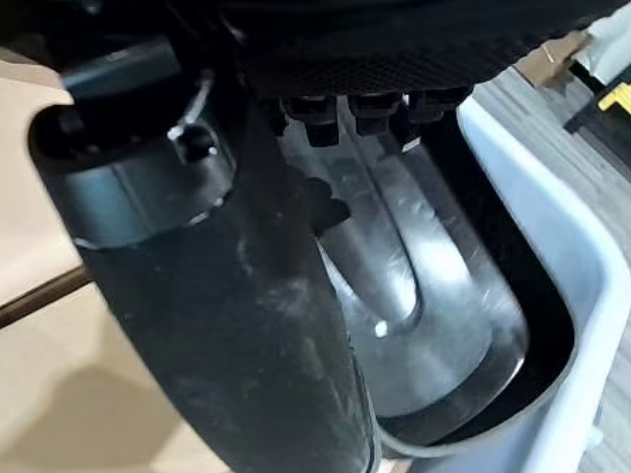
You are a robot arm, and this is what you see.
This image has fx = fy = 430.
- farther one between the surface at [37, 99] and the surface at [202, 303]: The surface at [37, 99].
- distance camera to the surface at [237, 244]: 6.9 cm.
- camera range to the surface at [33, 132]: 6.5 cm.
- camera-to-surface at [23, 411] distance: 15.1 cm.
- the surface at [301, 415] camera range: 9.3 cm.
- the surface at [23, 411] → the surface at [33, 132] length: 12.9 cm.
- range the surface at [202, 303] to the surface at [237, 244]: 1.3 cm.
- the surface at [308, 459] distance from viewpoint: 10.2 cm.
